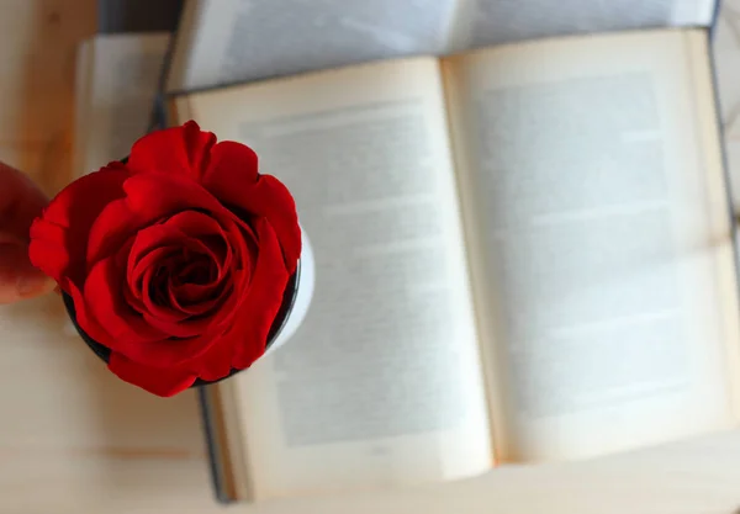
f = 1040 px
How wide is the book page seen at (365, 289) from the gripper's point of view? Maybe 113 millimetres.
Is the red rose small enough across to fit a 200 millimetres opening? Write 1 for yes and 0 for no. 1
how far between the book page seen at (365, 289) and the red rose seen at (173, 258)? They're about 156 millimetres apart.
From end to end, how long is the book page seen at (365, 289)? close to 185 millimetres
